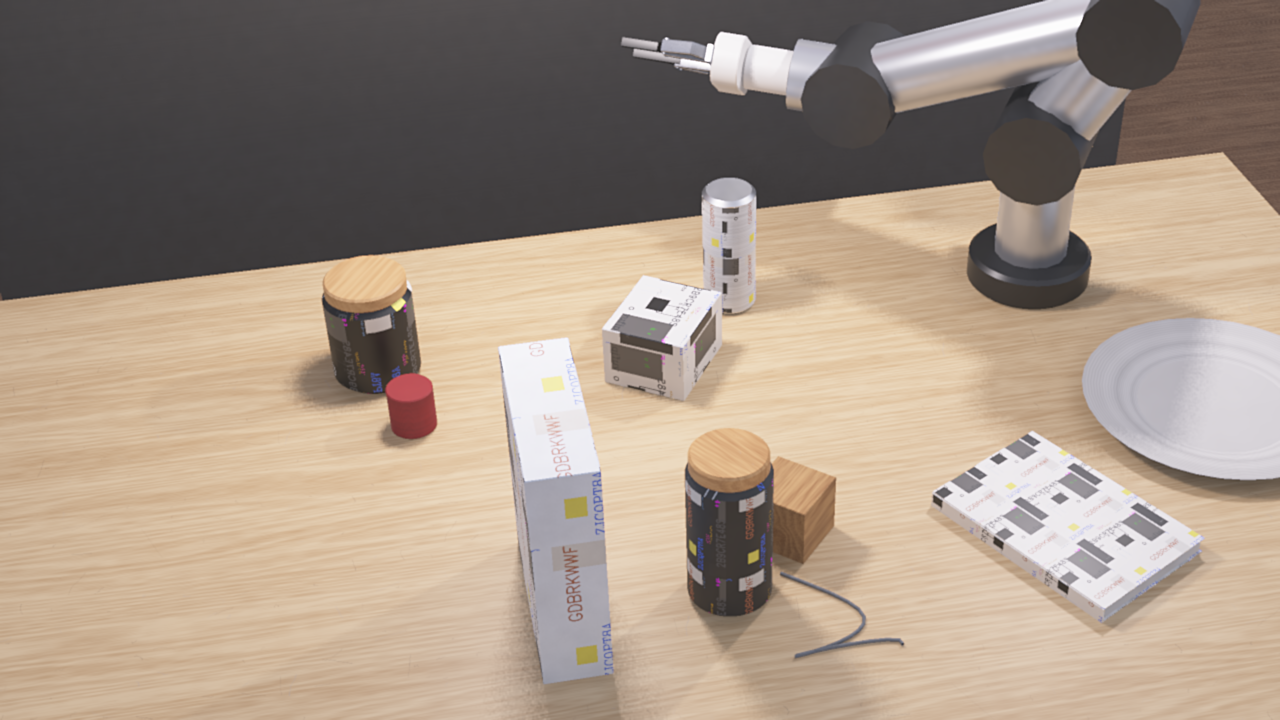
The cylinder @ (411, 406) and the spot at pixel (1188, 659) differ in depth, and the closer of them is the spot at pixel (1188, 659).
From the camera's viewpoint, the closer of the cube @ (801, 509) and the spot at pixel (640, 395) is the cube @ (801, 509).
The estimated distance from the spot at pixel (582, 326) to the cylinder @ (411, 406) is 23 centimeters.
